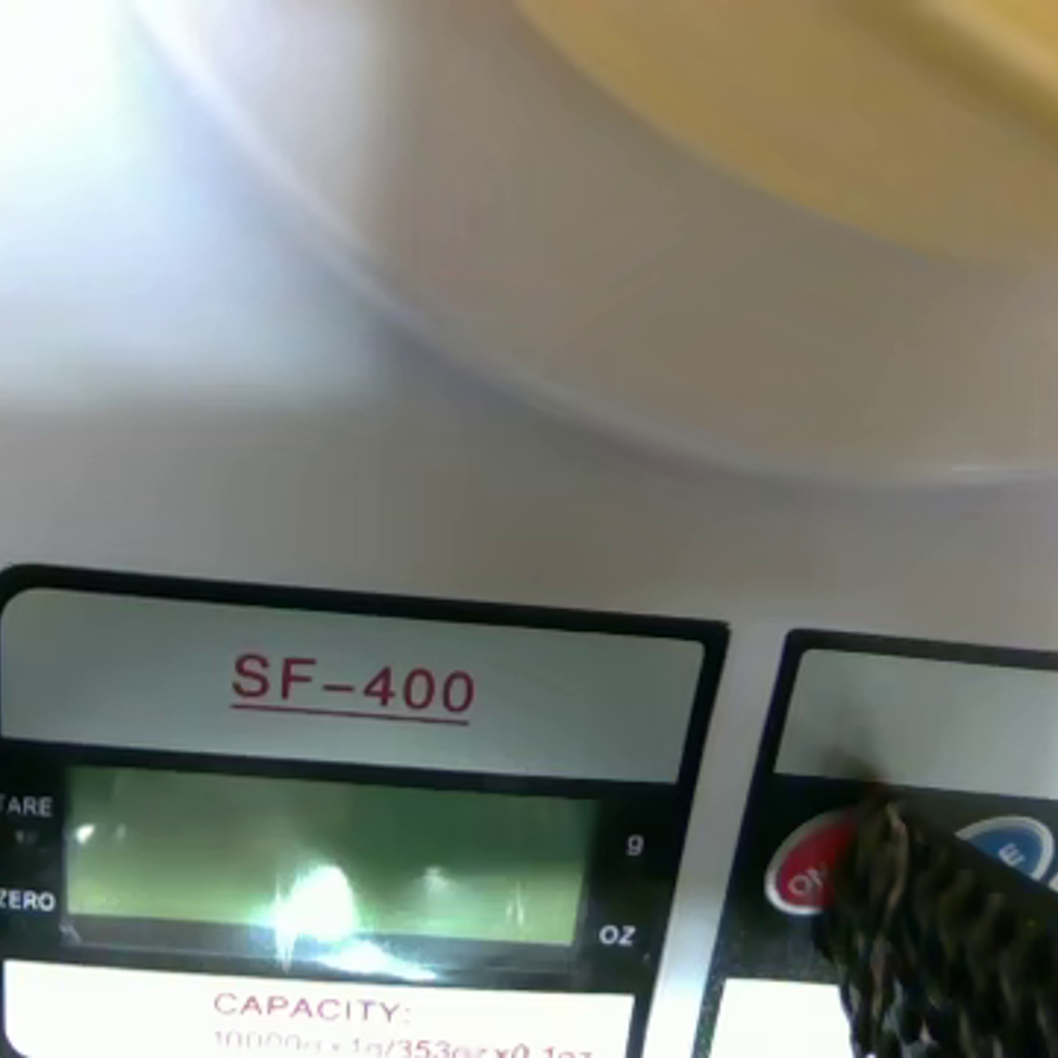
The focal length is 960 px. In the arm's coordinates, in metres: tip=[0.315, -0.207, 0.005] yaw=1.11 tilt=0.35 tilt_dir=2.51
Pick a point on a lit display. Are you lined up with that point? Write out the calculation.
Lit display: at (333, 865)
Spot straight below the gripper: (385, 867)
Offset right in the picture ≈ -0.005 m
Offset up in the picture ≈ 0.001 m
Picture right, in the arm's axes = (cos(yaw), sin(yaw)) = (cos(1.11), sin(1.11)) = (0.445, 0.896)
Picture up, in the arm's axes = (-sin(yaw), cos(yaw)) = (-0.896, 0.445)
Move = offset right × picture right + offset up × picture up = -0.005 × (0.445, 0.896) + 0.001 × (-0.896, 0.445) = (-0.003, -0.004) m
Target = tip + move = (0.315, -0.207) + (-0.003, -0.004) = (0.312, -0.211) m
Distance to move = √((-0.003)² + (-0.004)²) = 0.005 m
Lined up (within 0.02 m)? 0.005 < 0.02, so yes
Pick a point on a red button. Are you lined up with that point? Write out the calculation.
Red button: at (806, 865)
Spot straight below the gripper: (385, 867)
Offset right in the picture ≈ 0.042 m
Offset up in the picture ≈ 0.001 m
Picture right, in the arm's axes = (cos(yaw), sin(yaw)) = (cos(1.11), sin(1.11)) = (0.445, 0.896)
Picture up, in the arm's axes = (-sin(yaw), cos(yaw)) = (-0.896, 0.445)
Move = offset right × picture right + offset up × picture up = 0.042 × (0.445, 0.896) + 0.001 × (-0.896, 0.445) = (0.018, 0.038) m
Target = tip + move = (0.315, -0.207) + (0.018, 0.038) = (0.333, -0.169) m
Distance to move = √(0.018² + 0.038²) = 0.042 m
Lined up (within 0.02 m)? 0.042 ≥ 0.02, so no
